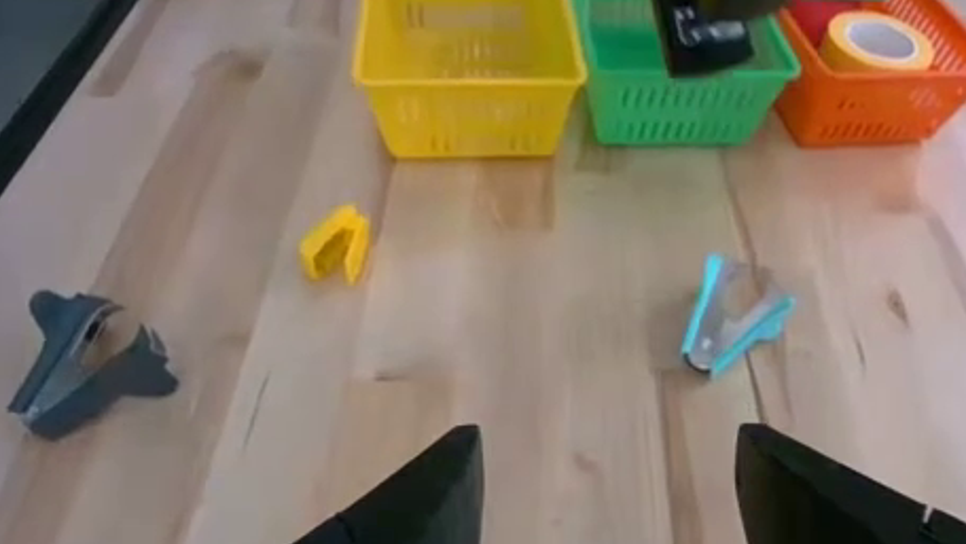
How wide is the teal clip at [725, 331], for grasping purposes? 4.1 centimetres
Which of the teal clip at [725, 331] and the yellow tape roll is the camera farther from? The yellow tape roll
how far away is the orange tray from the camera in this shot 38.1 centimetres
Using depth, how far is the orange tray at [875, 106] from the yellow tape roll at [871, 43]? 3.9 centimetres
